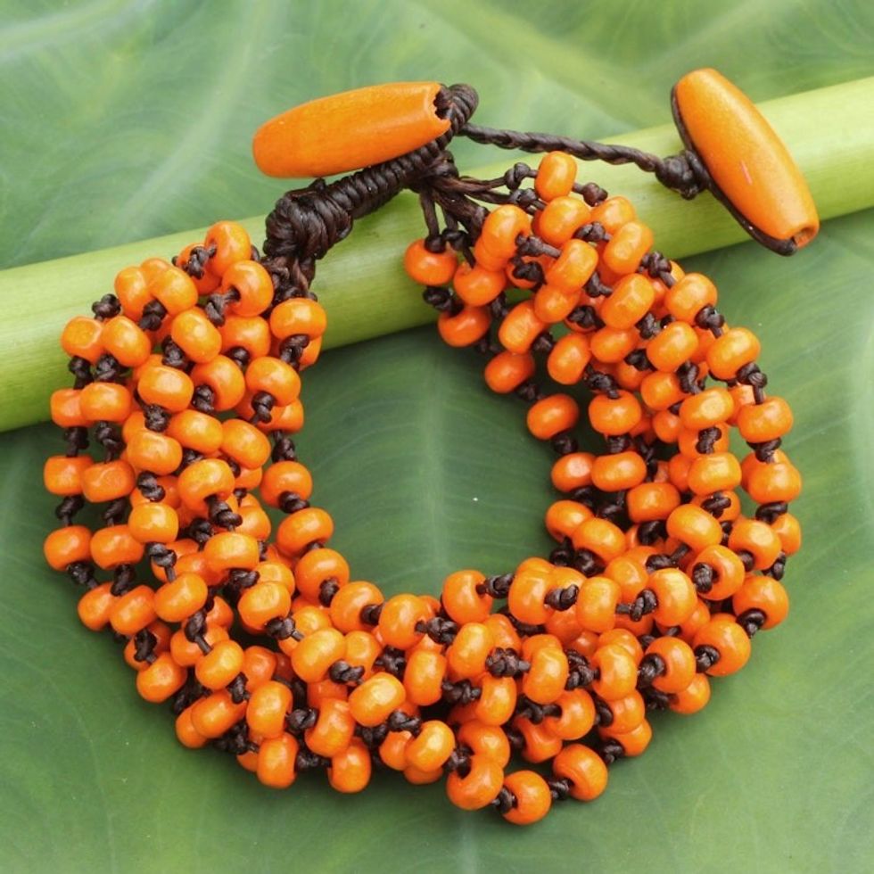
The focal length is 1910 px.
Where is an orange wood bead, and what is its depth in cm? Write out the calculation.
Location: (746, 156)
Edge pixels: (685, 76), (808, 242)
Apparent span = sqrt((808 - 685)^2 + (242 - 76)^2) = 207 px
Actual span ≈ 2.5 cm
Depth = focal length * actual span / apparent span = 1910 * 2.5 / 207 = 23.1 cm
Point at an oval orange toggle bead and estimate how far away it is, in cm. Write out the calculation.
Location: (350, 130)
Edge pixels: (253, 155), (435, 107)
Apparent span = sqrt((435 - 253)^2 + (155 - 107)^2) = 188 px
Actual span ≈ 2.2 cm
Depth = focal length * actual span / apparent span = 1910 * 2.2 / 188 = 22.4 cm
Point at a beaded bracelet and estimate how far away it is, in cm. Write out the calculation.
Location: (499, 300)
Edge pixels: (87, 627), (815, 231)
Apparent span = sqrt((815 - 87)^2 + (627 - 231)^2) = 829 px
Actual span ≈ 9.5 cm
Depth = focal length * actual span / apparent span = 1910 * 9.5 / 829 = 21.9 cm
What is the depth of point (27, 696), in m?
0.223
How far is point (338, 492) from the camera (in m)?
0.236
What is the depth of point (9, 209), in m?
0.247
